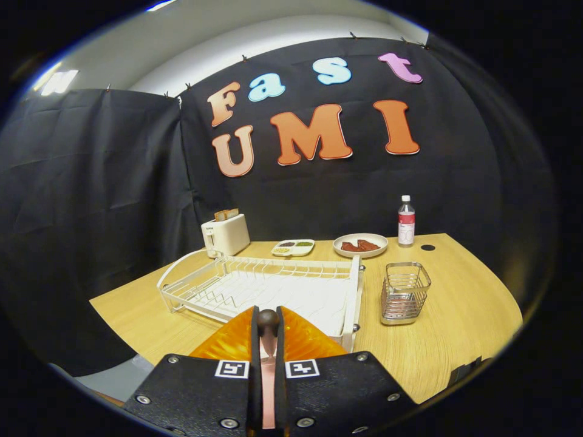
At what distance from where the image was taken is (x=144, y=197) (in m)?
0.88

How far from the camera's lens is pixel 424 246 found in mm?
585

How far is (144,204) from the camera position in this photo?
0.89 meters

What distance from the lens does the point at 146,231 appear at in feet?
2.92

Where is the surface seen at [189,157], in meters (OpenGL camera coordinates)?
(-0.632, 0.454, -1.085)

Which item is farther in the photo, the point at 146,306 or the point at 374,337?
the point at 146,306

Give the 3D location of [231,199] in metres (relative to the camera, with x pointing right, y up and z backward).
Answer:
(-0.336, 0.122, -1.076)

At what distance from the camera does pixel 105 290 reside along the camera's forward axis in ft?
2.05

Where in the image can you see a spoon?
(268, 320)

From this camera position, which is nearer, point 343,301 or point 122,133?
point 343,301

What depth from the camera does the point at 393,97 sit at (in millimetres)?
656

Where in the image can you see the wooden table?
(455,328)

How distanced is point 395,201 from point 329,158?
0.36 m

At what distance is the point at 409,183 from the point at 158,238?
1.32 m

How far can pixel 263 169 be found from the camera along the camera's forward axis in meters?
0.96

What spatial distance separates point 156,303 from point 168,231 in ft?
2.44

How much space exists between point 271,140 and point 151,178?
723 mm

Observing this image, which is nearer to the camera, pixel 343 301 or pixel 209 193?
pixel 343 301

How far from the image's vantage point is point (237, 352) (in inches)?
2.87
